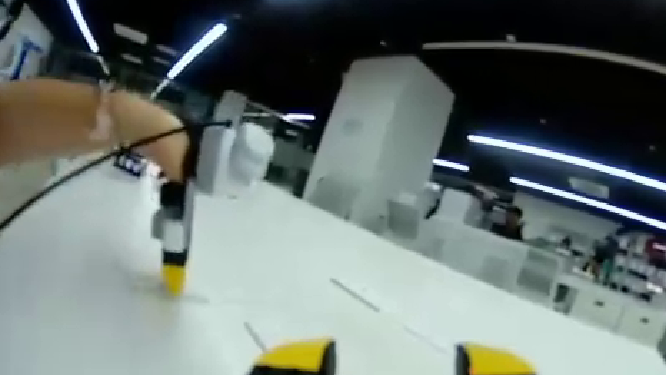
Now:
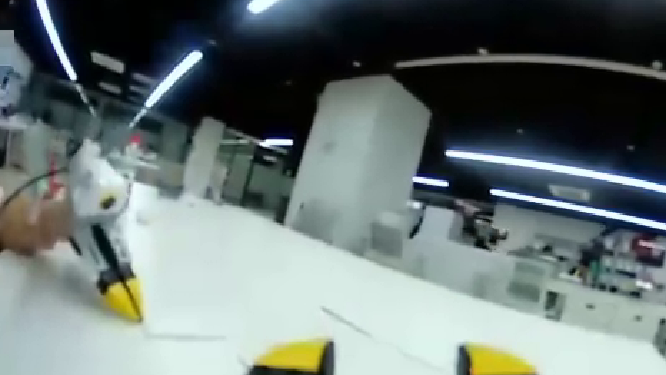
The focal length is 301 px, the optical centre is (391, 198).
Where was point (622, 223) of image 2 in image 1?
[638, 224]
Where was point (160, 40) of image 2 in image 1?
[184, 14]
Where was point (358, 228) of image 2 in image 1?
[375, 205]
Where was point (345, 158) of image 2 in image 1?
[366, 136]
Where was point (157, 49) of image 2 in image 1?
[181, 22]
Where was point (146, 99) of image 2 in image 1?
[169, 70]
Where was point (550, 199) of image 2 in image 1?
[569, 192]
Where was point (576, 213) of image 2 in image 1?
[594, 209]
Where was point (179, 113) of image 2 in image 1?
[201, 85]
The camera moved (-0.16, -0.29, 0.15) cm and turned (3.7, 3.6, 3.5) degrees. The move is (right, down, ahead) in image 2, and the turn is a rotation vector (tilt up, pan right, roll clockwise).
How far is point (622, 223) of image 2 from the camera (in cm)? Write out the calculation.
In image 1: (638, 224)
Lens distortion: too large to triangulate
Estimated depth ≈ 374.4 cm
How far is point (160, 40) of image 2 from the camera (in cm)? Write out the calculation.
In image 1: (184, 14)
Lens distortion: too large to triangulate
Estimated depth ≈ 287.4 cm
